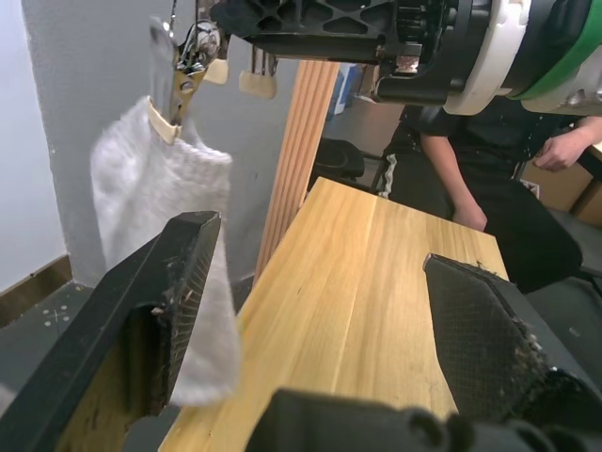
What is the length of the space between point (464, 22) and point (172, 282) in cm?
11.2

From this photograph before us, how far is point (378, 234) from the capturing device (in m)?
0.431

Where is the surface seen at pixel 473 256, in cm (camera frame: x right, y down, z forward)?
(19.0, 3.5, 40.7)

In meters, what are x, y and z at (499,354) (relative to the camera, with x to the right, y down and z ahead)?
(0.037, 0.024, 0.069)

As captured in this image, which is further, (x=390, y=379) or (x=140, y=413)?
(x=390, y=379)

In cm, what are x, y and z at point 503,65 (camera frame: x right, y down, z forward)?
(6.6, -5.2, 11.8)

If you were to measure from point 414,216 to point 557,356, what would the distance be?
0.415 meters

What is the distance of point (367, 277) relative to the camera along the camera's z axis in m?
0.371

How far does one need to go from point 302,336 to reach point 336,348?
3.0cm

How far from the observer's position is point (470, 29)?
0.113 metres

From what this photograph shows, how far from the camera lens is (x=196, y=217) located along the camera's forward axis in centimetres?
8.6

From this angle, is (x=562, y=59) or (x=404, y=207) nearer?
(x=562, y=59)

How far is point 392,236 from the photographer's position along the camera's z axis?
428mm

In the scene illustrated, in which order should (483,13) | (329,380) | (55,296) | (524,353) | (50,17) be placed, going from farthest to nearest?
(55,296) → (50,17) → (329,380) → (483,13) → (524,353)

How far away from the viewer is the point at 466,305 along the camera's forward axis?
8.2 cm

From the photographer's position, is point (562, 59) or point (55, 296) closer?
point (562, 59)

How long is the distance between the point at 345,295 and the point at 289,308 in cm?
5.6

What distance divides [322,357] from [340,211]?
0.699 ft

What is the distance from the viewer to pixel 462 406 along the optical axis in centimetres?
7.8

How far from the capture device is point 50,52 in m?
0.731

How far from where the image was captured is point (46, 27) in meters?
0.702

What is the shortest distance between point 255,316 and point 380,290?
0.401 feet

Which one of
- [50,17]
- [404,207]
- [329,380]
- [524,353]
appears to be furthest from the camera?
[50,17]
